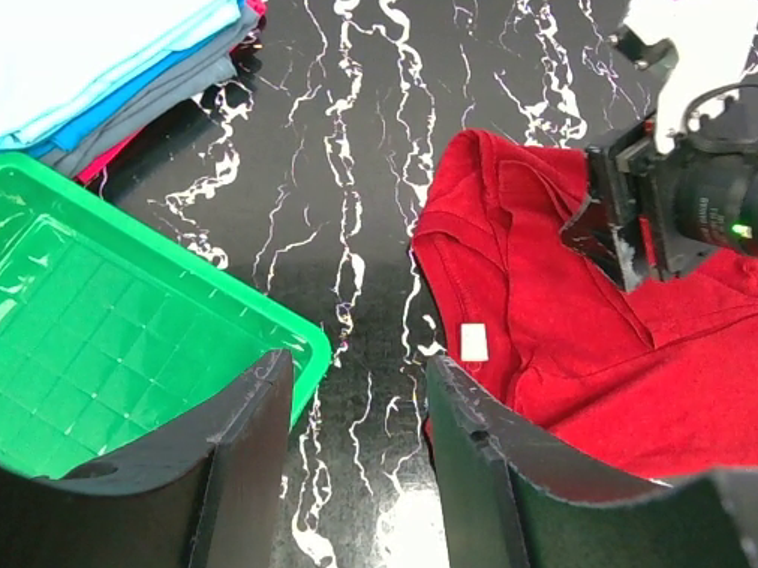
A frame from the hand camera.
Operator: From the camera's view, which side of the gripper is the small white label at (x=472, y=330) on, right or left?
A) right B) left
Robot: A) right
Operator: If the small white label at (x=472, y=330) slid straight away from the gripper, which way would it move across this image, right or left?
A) left B) right
Robot: B) right
Operator: Which side of the photo is the red cloth at (x=695, y=373) on, left or right?
A) right B) left
Robot: A) right
